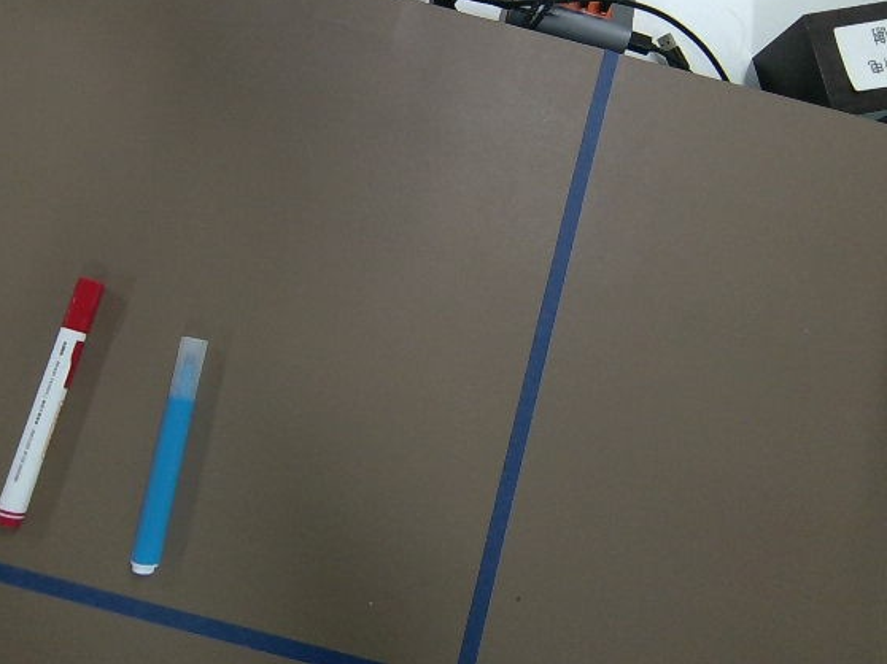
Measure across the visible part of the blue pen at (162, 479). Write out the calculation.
Actual size ≈ 13.2 cm
Endpoints: (142, 573), (194, 339)
Apparent size = √((194 - 142)² + (573 - 339)²) = 240 px
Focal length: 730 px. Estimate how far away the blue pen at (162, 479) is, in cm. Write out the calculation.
Distance = focal length × actual size / apparent size = 730 × 13.2 / 240 = 40.1 cm
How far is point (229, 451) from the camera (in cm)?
42.7
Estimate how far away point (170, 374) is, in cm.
43.3
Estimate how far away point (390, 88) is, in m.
0.468
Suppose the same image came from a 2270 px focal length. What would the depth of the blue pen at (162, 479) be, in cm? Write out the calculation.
Distance = focal length × actual size / apparent size = 2270 × 13.2 / 240 = 124.8 cm
